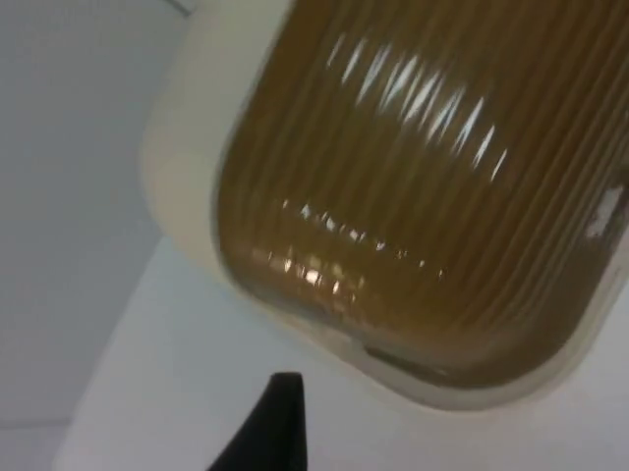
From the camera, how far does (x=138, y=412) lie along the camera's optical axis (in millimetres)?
569

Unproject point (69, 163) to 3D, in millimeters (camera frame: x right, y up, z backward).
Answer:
(-210, 70, -513)

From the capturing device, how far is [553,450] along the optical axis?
14.75 inches

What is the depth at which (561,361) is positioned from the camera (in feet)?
1.258

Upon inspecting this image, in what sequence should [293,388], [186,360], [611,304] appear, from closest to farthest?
1. [293,388]
2. [611,304]
3. [186,360]

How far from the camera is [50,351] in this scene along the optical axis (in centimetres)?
58.7

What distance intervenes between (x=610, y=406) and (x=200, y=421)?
32.7 cm

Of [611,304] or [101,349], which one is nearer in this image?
[611,304]

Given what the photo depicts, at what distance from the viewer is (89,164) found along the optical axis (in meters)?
0.528

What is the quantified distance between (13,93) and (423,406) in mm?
377

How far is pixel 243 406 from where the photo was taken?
1.660 feet

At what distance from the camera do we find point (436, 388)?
0.422m

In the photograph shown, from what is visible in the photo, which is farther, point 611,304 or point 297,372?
point 297,372

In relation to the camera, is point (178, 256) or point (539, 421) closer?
point (539, 421)

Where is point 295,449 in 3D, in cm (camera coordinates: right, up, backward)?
(-0.4, -3.3, -9.8)

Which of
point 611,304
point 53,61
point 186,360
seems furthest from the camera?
point 186,360

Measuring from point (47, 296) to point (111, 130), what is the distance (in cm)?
16.4

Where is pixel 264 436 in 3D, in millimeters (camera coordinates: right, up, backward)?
(-8, -29, -93)

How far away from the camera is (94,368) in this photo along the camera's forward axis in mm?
613

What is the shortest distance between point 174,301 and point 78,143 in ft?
0.542

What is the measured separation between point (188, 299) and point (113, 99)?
18.9cm

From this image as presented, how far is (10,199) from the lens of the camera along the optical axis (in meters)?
0.488

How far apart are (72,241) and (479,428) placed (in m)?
0.382
